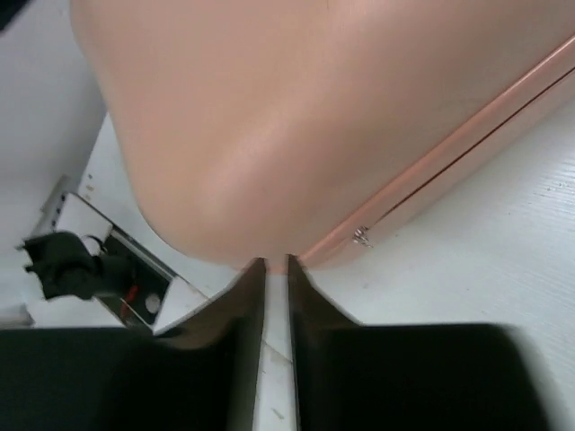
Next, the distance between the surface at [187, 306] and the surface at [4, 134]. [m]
0.501 m
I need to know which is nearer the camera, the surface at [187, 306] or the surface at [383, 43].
the surface at [383, 43]
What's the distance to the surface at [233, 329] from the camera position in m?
0.075 m
